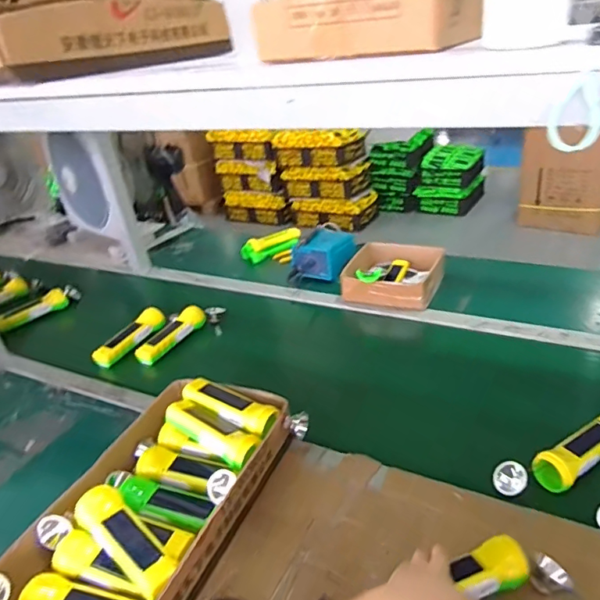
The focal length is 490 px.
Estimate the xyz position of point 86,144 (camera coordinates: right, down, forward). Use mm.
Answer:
(-556, -410, 1380)

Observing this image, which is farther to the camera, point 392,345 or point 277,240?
point 277,240

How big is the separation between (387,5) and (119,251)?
121.8cm

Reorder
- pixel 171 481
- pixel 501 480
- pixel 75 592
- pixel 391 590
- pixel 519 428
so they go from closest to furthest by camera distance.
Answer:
1. pixel 391 590
2. pixel 75 592
3. pixel 501 480
4. pixel 171 481
5. pixel 519 428

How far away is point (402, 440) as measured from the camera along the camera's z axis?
1059 mm

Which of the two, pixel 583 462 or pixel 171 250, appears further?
pixel 171 250

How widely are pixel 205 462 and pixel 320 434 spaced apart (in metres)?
0.516

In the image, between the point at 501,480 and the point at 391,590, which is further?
the point at 501,480

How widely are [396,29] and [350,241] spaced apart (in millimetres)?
808

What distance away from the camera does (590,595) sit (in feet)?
1.599

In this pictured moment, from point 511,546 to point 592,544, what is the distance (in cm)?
9.8

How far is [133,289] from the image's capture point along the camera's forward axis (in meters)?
1.395

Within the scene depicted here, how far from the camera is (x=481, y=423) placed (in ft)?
3.143

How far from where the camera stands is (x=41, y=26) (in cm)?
66.3

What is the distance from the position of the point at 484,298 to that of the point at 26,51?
3.002 ft

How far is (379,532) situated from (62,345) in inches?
39.56

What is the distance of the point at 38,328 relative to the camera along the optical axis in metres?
1.286

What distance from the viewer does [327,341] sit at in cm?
122.6

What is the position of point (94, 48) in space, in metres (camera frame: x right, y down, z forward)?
(-0.277, -0.346, 0.719)

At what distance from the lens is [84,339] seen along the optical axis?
133.2 centimetres

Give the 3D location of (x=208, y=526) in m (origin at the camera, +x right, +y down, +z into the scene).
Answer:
(-0.102, 0.268, 0.581)

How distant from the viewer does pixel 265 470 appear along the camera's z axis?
27.22 inches

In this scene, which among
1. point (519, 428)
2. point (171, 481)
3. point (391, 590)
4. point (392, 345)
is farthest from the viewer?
point (392, 345)
